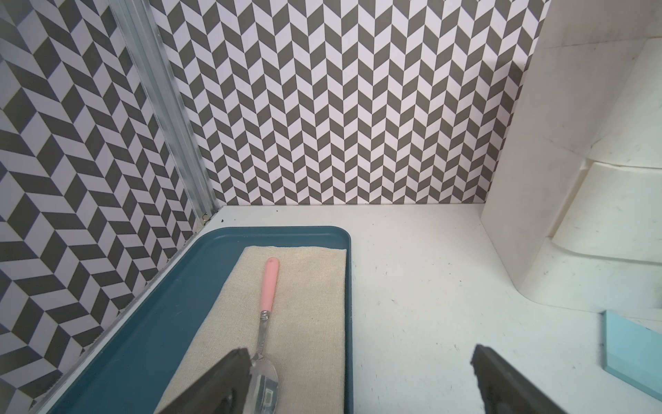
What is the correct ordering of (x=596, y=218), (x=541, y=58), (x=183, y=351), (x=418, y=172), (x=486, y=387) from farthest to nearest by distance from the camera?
(x=418, y=172)
(x=541, y=58)
(x=183, y=351)
(x=596, y=218)
(x=486, y=387)

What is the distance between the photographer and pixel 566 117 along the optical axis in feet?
0.706

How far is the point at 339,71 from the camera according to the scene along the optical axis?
1.271 feet

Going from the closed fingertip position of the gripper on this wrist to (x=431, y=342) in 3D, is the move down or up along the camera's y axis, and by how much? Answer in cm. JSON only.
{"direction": "down", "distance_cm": 6.3}

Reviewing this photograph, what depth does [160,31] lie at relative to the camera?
35.6cm

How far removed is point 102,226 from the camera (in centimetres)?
30.6

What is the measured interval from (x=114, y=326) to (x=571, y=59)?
559mm

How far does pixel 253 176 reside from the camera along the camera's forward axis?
1.540 feet

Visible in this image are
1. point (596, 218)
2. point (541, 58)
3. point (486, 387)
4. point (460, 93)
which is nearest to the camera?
point (486, 387)

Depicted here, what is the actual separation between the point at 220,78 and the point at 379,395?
0.479 meters

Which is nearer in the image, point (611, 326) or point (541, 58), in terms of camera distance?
point (611, 326)

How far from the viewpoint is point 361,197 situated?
1.619 feet

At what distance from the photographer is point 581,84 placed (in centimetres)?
20.0

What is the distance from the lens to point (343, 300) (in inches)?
10.55

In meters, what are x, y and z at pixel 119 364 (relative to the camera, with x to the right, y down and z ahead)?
(-0.222, 0.128, 0.221)

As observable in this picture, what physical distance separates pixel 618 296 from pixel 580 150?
16.1cm

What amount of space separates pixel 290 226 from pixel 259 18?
0.302m

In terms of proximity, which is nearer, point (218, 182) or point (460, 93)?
point (460, 93)

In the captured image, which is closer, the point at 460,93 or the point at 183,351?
the point at 183,351

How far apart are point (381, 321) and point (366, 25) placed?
401 millimetres

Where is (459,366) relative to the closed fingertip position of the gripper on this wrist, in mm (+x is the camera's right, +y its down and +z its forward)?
(101, 75, 120)

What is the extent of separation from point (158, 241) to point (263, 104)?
0.936 feet

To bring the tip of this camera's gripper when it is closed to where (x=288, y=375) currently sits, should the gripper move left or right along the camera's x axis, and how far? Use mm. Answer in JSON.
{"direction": "left", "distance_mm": 55}

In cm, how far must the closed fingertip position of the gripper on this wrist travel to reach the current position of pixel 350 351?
14.1

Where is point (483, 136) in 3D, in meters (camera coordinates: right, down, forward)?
(0.255, -0.154, 0.443)

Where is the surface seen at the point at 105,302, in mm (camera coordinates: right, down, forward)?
(-329, 101, 310)

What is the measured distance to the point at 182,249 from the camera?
1.321 feet
